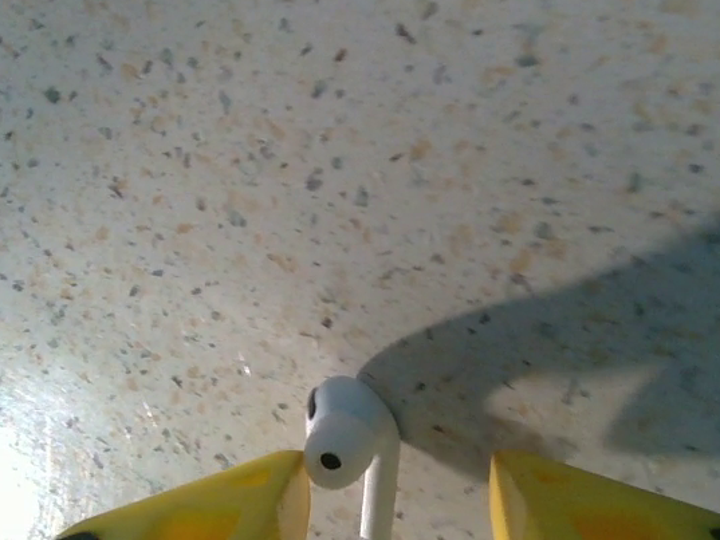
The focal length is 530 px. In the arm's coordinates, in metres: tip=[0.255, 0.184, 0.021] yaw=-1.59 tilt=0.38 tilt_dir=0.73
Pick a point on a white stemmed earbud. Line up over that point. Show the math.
White stemmed earbud: at (350, 445)
Going straight down, the gripper lands at: (413, 446)
Offset right in the picture ≈ -0.008 m
Offset up in the picture ≈ 0.006 m
Picture right, in the arm's axes = (cos(yaw), sin(yaw)) = (cos(-1.59), sin(-1.59)) = (-0.019, -1.000)
Picture up, in the arm's axes = (-sin(yaw), cos(yaw)) = (1.000, -0.019)
Move = offset right · picture right + offset up · picture up = -0.008 · (-0.019, -1.000) + 0.006 · (1.000, -0.019) = (0.006, 0.008) m
Target = tip + move = (0.255, 0.184) + (0.006, 0.008) = (0.261, 0.192) m
Length of the move = √(0.006² + 0.008²) = 0.010 m
Lined up before moving (within 0.02 m)? 0.010 < 0.02, so yes
